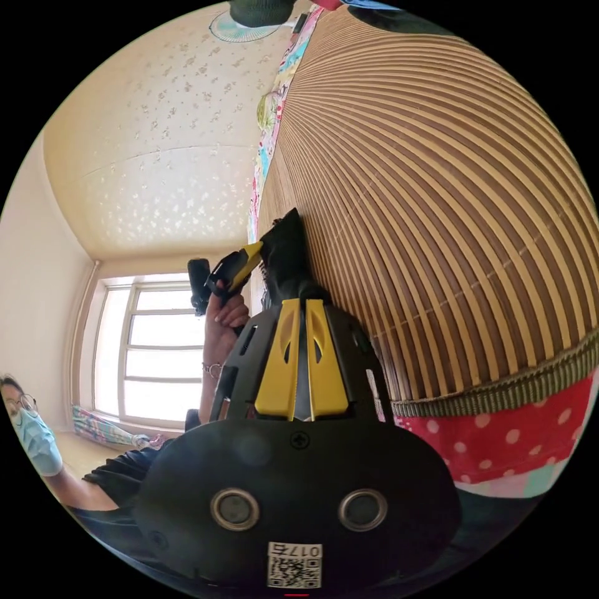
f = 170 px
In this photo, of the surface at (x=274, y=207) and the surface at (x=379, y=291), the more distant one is the surface at (x=274, y=207).
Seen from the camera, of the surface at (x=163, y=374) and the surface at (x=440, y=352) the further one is the surface at (x=163, y=374).
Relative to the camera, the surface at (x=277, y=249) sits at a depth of 22 centimeters.
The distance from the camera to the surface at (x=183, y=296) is 212 centimeters.
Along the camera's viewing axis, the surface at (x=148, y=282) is 198 centimeters out.
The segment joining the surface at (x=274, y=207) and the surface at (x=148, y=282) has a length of 260 centimeters.
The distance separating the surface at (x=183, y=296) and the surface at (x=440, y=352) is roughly 267 centimeters.
